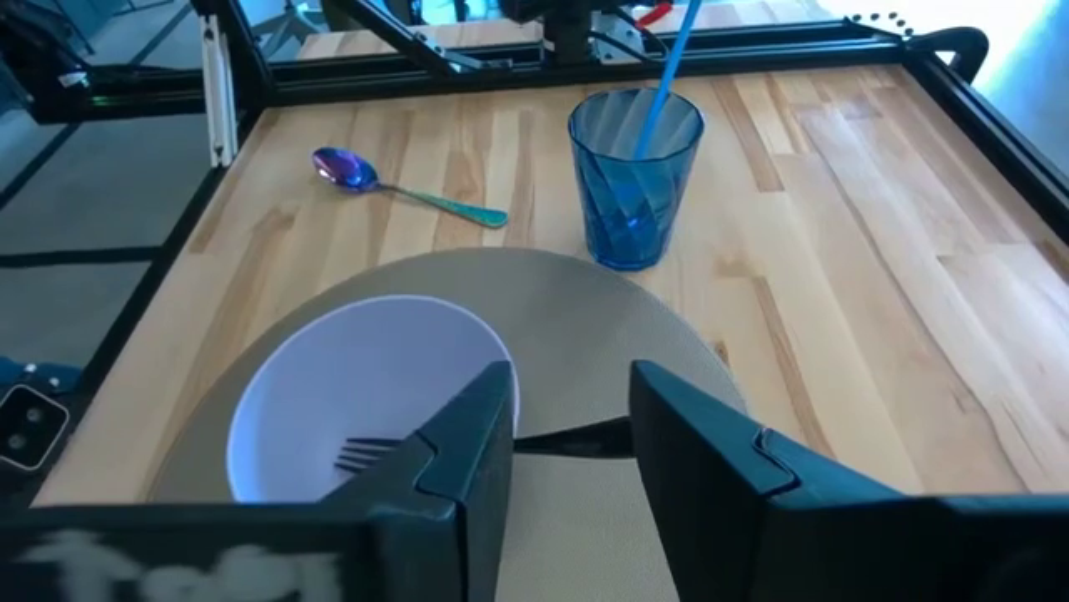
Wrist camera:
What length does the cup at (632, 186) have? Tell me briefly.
At full length, the cup at (632, 186) measures close to 0.128 m.

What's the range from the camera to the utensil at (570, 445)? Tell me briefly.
The utensil at (570, 445) is at a depth of 0.230 m.

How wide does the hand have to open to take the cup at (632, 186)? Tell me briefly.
A grasp on the cup at (632, 186) requires a jaw opening of about 0.077 m.

